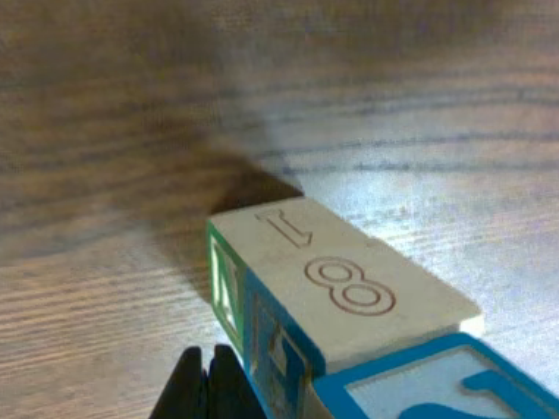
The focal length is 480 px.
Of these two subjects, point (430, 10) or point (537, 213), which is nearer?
point (430, 10)

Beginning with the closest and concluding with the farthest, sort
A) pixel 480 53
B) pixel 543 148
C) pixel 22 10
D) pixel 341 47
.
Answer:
pixel 22 10 < pixel 341 47 < pixel 480 53 < pixel 543 148

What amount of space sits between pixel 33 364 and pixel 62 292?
22 millimetres

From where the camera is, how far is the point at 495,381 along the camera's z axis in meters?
0.07

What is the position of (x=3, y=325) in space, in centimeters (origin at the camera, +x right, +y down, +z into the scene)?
(-6.7, 2.8, 10.8)

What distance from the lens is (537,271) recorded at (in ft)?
0.66

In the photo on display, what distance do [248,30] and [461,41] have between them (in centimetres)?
6.5

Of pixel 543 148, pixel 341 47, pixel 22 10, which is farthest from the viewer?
pixel 543 148

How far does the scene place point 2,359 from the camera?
0.363 ft

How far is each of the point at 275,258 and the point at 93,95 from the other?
5.3 cm

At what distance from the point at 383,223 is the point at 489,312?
0.244 ft

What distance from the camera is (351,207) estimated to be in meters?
0.14

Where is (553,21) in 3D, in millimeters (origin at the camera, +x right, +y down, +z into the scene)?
(81, -56, 152)

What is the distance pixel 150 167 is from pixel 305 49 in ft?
0.16

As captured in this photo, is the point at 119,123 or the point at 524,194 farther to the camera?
the point at 524,194

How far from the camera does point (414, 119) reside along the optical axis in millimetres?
142

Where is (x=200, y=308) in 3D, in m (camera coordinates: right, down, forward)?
(-0.022, 0.028, 0.132)

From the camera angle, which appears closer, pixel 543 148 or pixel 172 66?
pixel 172 66

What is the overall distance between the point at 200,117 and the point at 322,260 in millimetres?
43

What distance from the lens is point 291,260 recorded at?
10.1 cm

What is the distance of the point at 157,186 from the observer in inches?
4.45

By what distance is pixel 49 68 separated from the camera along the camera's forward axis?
0.09 m

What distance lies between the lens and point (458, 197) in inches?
6.42
